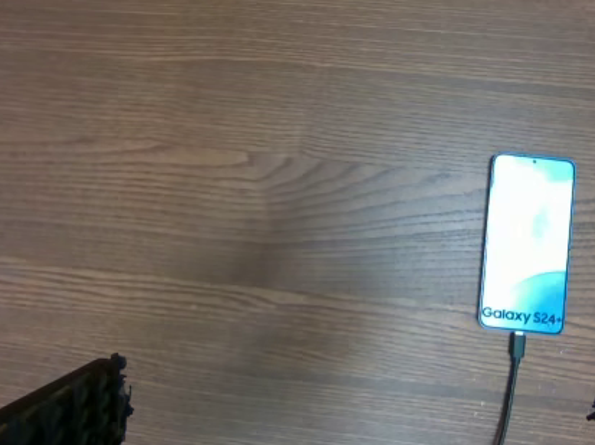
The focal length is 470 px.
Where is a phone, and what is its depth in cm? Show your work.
Position in the image: (532, 179)
Edges: (520, 330), (533, 156)
Size in the image = sqrt((533 - 520)^2 + (330 - 156)^2) = 174 px
Real size: about 15.6 cm
Distance from the camera = focal length * real size / size in the image = 470 * 15.6 / 174 = 42.1 cm
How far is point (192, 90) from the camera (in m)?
0.440
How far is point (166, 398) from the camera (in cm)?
41.9
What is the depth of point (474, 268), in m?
0.425
